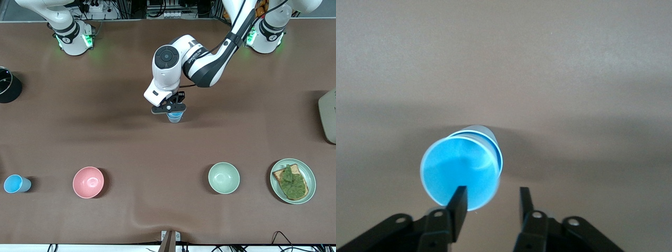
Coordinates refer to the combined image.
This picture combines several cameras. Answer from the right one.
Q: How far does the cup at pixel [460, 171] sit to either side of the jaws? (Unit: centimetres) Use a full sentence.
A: Seen from the wrist camera, the cup at pixel [460, 171] is offset from the fingertips by 5.1 centimetres to the left.
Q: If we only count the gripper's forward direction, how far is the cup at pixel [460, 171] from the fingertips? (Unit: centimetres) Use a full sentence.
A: The fingertips would draw level with the cup at pixel [460, 171] after a forward move of 10.9 centimetres.
